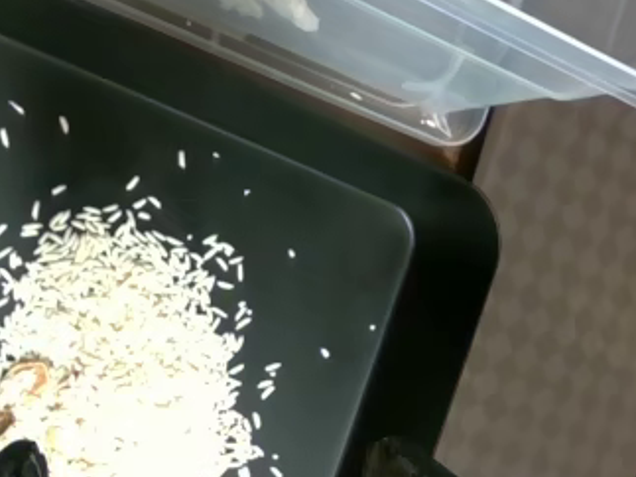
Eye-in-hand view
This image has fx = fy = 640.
Compare the depth of the rice at pixel column 128, row 381 and point column 459, row 154. Which is farther?
Point column 459, row 154
So how far away from us is point column 193, row 430 in this picture, in cm?
About 24.2 centimeters
Quick one: point column 631, row 239 nearer the lens than point column 148, row 160? Return a boolean.
False
Looking at this photo, what's the depth of point column 564, row 225, in cm?
About 32.3 centimeters
Guess how far point column 223, row 326 is from the lens. Give it in cm.
About 24.7 centimeters
What is the direct line distance between the rice at pixel column 128, row 381 and point column 223, row 326, in cm?
About 4.2 centimeters
Compute the norm of the vector from point column 564, row 225 to point column 631, row 239. Give it in cm.
About 4.3 centimeters
